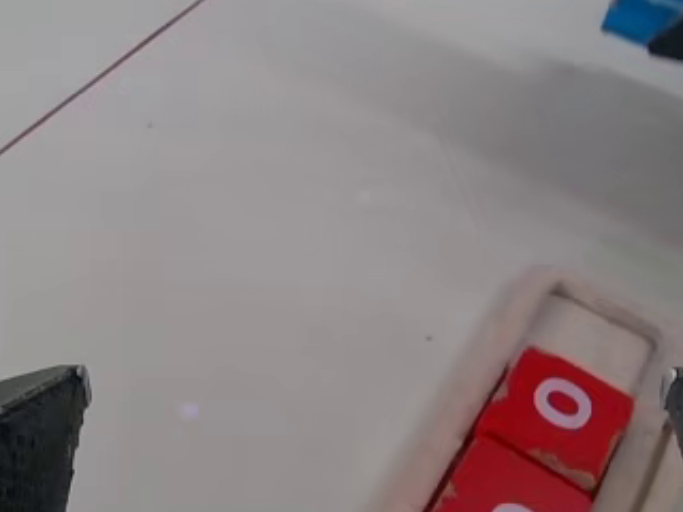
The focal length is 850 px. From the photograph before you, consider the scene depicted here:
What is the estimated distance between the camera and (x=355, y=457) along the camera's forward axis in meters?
0.21

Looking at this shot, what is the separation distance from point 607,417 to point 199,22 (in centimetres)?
20.0

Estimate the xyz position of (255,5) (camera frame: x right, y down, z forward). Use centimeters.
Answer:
(-3.3, -9.5, 32.8)

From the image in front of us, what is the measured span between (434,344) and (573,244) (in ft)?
0.21

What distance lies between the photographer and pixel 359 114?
0.29 m

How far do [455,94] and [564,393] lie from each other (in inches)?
5.15

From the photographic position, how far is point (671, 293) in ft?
0.86

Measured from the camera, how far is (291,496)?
0.20m

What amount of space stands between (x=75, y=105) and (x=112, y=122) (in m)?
0.01

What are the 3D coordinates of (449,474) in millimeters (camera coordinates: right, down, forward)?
(26, 54, 204)

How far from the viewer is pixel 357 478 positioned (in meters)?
0.20

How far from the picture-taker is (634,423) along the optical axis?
22.4 centimetres

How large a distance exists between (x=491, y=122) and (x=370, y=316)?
0.327 feet

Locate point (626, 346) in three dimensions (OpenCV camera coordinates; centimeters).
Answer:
(8.1, 2.6, 24.3)

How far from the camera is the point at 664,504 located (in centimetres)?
20.9

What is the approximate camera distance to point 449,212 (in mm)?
270

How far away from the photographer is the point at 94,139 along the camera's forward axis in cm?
26.6
